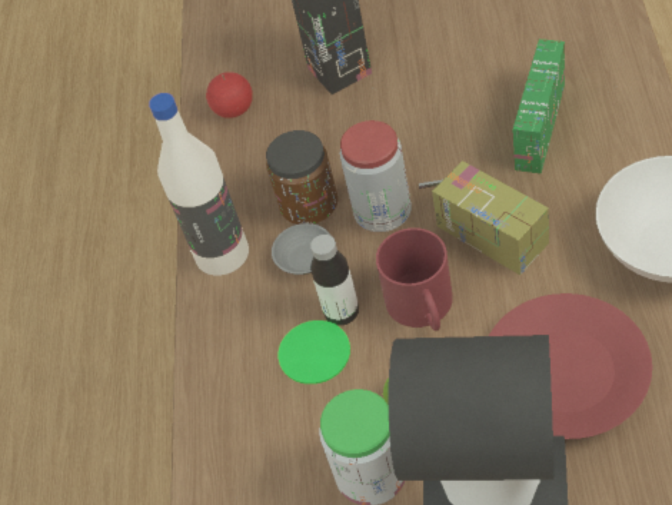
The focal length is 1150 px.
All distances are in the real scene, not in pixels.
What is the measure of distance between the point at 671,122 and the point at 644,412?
1.535 ft

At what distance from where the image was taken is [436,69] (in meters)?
1.75

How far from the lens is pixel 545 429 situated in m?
0.81

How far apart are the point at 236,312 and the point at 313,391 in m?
0.17

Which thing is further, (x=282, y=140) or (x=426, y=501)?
(x=282, y=140)

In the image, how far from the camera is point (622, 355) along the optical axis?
1.39 m

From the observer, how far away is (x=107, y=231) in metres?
2.69

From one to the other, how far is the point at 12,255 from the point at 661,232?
5.528 feet

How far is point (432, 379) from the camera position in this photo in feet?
2.71

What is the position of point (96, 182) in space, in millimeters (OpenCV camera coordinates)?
(-579, -170, 2793)

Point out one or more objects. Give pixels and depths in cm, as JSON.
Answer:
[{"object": "jar", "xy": [359, 447], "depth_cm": 123.5}, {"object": "bottle", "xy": [198, 193], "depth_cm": 144.0}]

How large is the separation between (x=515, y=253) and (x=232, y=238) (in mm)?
375

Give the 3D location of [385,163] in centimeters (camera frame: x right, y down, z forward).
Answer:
(6.3, -11.4, 146.9)

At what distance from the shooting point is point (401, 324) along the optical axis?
4.855 feet

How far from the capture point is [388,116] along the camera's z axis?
1703 millimetres

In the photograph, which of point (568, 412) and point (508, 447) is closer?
point (508, 447)

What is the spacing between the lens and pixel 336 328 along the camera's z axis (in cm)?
148.8
